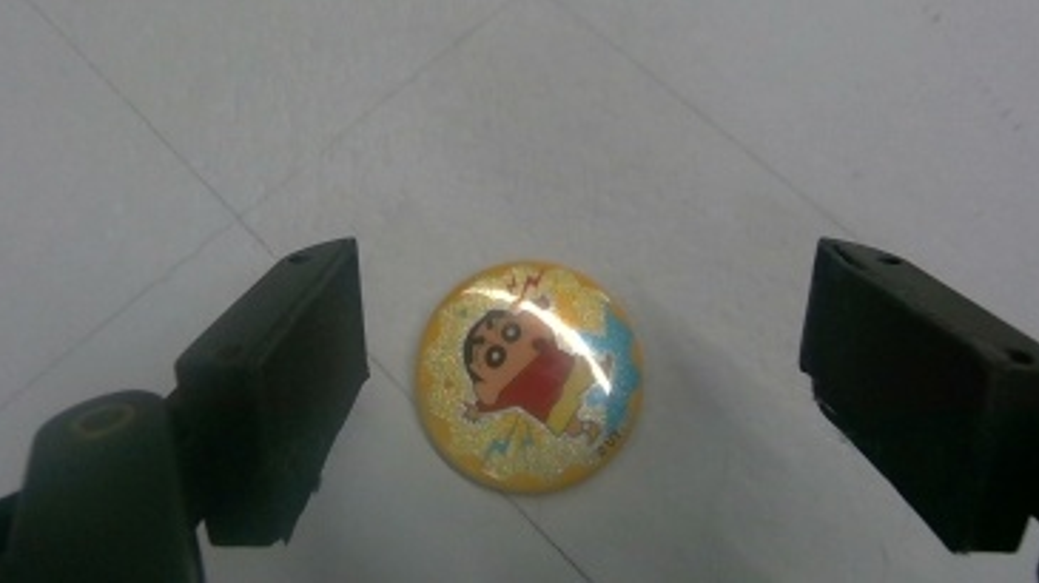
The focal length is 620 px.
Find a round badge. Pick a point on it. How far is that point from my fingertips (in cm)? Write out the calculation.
Where the fingertips would meet: at (577, 277), depth ~ 11.2 cm
Round badge: at (530, 362), depth ~ 12.0 cm
Ahead = object depth - fingertip depth = 12.0 - 11.2 = 0.8 cm
Right of the fingertips ~ -0.8 cm
Down from the fingertips ~ 1.7 cm
Distance = sqrt(ahead**2 + right**2 + down**2) = sqrt(0.8**2 + (-0.8)**2 + 1.7**2) = 2.0 cm
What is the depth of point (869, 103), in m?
0.155
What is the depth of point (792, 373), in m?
0.130
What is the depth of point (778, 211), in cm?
14.3
